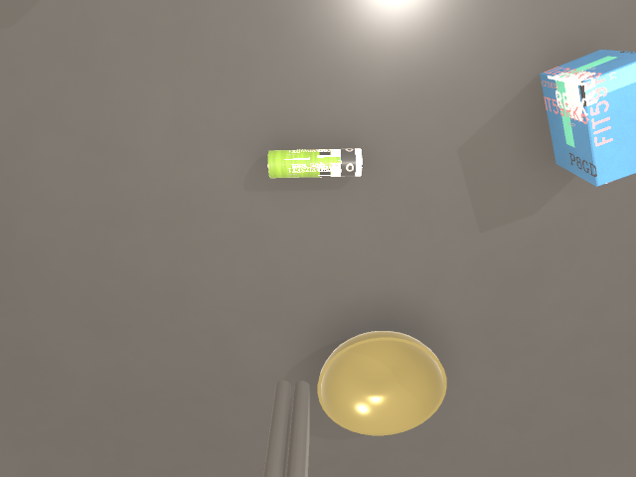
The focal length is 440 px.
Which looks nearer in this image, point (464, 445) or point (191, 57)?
point (191, 57)

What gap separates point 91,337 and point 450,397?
358 millimetres

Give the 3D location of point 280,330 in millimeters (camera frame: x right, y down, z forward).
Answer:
(-35, 87, 418)

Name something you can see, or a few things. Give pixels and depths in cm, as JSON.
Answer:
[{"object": "bowl", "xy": [382, 384], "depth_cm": 44.1}, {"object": "battery", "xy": [314, 163], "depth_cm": 32.9}, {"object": "box", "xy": [593, 114], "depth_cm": 27.7}]

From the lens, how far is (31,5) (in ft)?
0.994

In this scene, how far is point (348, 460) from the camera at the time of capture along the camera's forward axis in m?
0.494

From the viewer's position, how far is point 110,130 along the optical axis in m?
0.339

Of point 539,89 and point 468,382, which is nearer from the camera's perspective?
point 539,89

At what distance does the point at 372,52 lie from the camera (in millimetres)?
315

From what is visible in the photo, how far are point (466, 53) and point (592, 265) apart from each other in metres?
0.218

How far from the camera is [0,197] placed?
362 mm

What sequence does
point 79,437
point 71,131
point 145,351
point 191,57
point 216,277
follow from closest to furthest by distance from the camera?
point 191,57 < point 71,131 < point 216,277 < point 145,351 < point 79,437

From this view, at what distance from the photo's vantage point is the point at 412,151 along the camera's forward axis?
34.6 centimetres

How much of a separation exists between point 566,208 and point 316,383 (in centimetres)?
27.9

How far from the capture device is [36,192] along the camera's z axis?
36.0 cm

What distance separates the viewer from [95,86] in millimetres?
325

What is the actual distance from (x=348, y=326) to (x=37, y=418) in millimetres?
345

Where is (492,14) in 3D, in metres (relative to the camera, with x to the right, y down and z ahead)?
(0.120, -0.154, 0.305)
